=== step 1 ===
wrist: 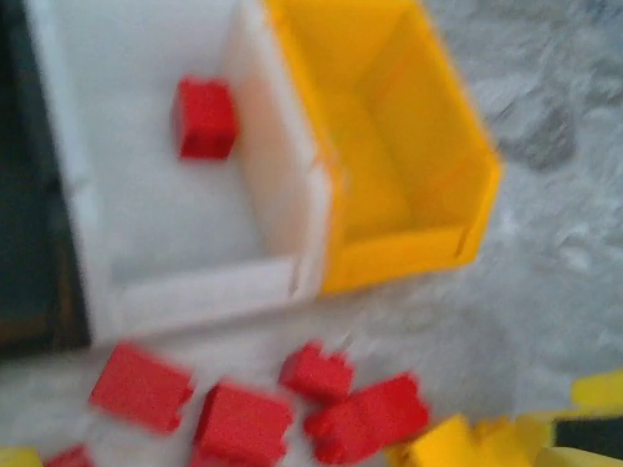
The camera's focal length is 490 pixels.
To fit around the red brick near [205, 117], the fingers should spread 3.6 cm.
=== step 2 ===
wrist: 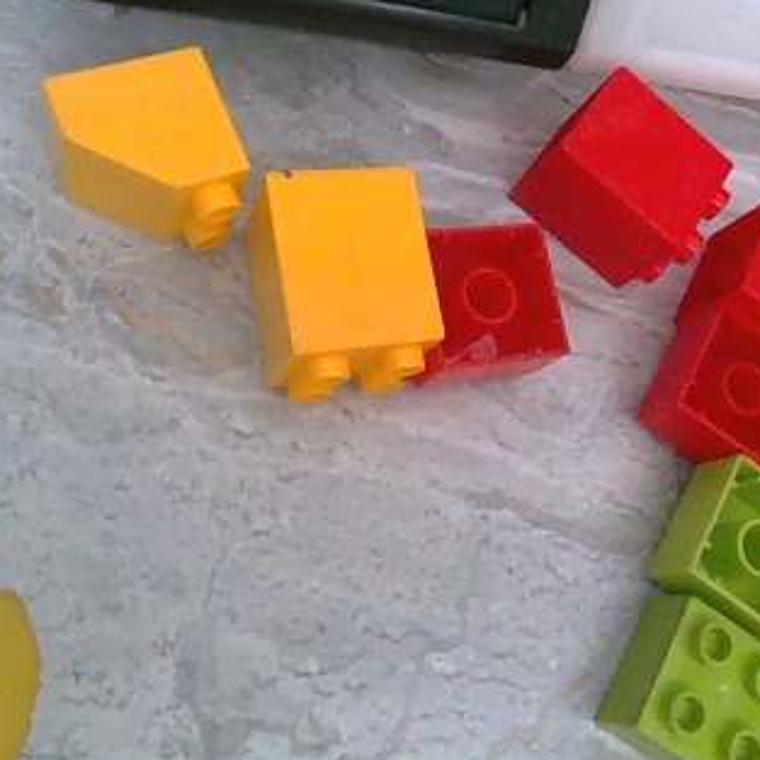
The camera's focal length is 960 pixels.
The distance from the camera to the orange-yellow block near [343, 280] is 19.0 cm.
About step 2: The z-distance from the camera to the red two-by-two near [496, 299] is 21.4 cm.
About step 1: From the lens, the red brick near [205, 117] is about 28.9 cm away.
